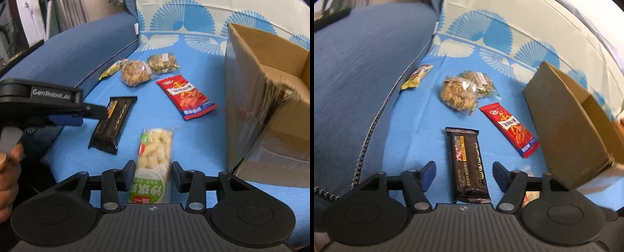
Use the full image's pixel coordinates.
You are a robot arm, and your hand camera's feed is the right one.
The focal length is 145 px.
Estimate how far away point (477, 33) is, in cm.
48.8
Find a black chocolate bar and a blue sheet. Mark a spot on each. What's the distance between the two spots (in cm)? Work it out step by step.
Black chocolate bar: at (467, 165), depth ~ 19.2 cm
Blue sheet: at (422, 124), depth ~ 23.7 cm
Gap across the image ~ 9.5 cm
Depth gap = 23.7 - 19.2 = 4.5 cm
Total distance = sqrt(gap across the image**2 + depth gap**2) = sqrt(9.5**2 + 4.5**2) = 10.5 cm
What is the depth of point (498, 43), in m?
0.52
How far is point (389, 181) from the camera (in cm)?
8.2
